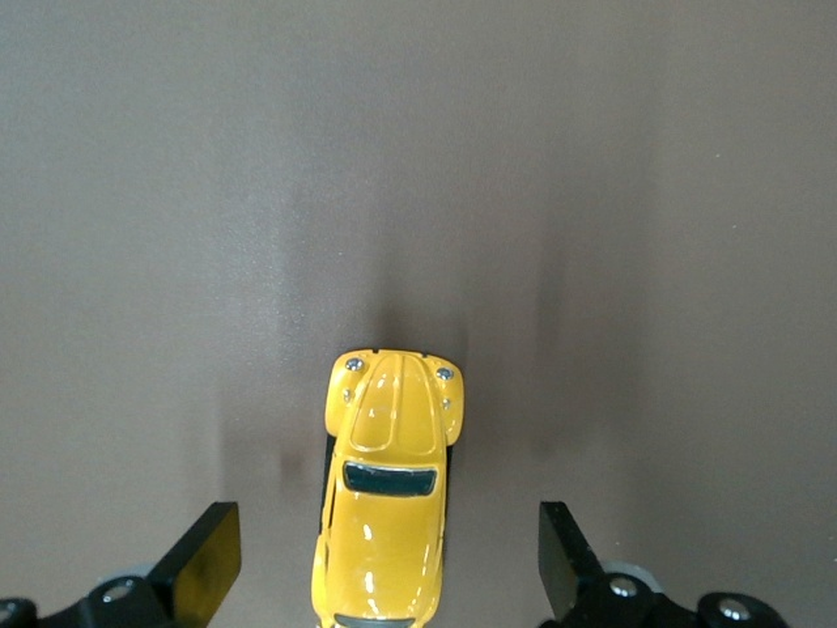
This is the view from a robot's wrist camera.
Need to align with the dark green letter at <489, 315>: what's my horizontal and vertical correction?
Not visible.
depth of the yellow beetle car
About 15.5 cm.
